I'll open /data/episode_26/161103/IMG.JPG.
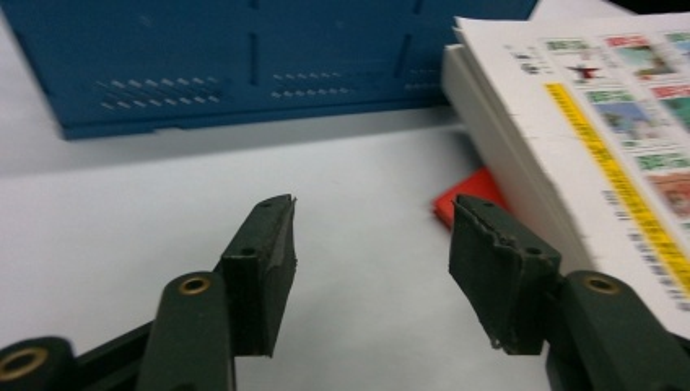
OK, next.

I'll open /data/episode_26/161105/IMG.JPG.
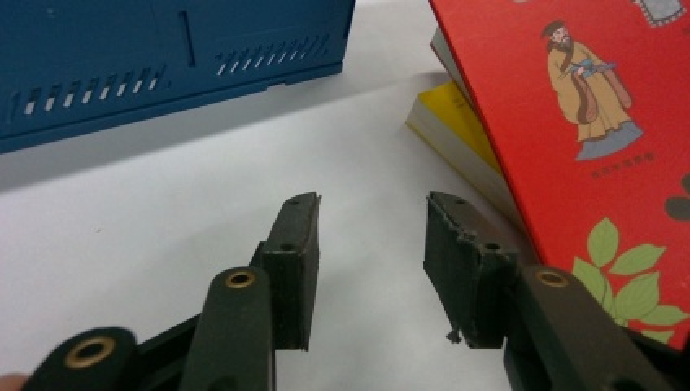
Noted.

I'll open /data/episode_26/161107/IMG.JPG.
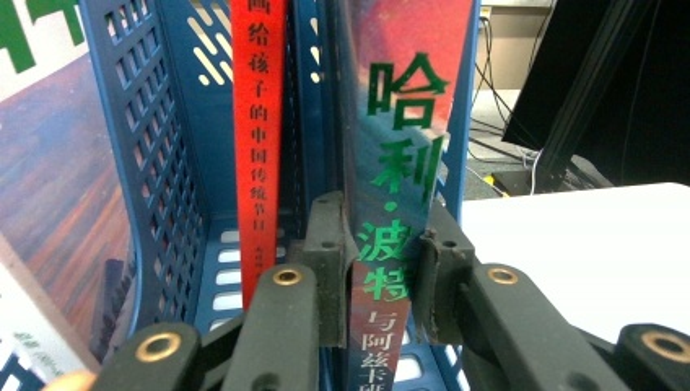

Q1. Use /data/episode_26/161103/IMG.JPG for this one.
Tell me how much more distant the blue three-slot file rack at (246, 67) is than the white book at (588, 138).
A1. 0.9in

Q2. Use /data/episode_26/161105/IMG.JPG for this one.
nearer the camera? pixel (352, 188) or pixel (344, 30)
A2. Pixel (352, 188)

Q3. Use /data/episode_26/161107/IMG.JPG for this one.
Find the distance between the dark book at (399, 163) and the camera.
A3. 2.6in

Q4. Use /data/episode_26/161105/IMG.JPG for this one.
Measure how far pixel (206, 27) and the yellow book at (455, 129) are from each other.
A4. 4.7in

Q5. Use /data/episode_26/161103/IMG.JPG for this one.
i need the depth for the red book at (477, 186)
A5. 6.2in

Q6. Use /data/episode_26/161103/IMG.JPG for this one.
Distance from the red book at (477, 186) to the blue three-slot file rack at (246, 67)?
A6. 4.7in

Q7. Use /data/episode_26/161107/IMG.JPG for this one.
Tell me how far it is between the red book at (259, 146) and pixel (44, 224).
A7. 3.0in

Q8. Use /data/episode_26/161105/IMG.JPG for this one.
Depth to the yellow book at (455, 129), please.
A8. 6.7in

